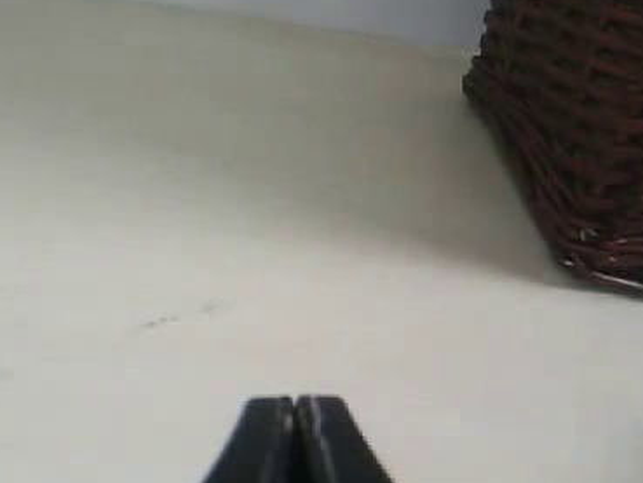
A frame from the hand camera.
<question>What is the direct line distance between the surface at 87,14 and the surface at 54,450?</question>
<answer>39.5 centimeters.</answer>
<question>What is the direct line distance between the surface at 209,217 and the surface at 610,410?</question>
<answer>21.6 centimeters.</answer>
<question>What is the direct line distance between the surface at 142,128 and the surface at 35,407?</question>
<answer>22.2 centimeters.</answer>
<question>Camera-to-surface at 87,14 range?</question>
<answer>62.0 centimeters.</answer>
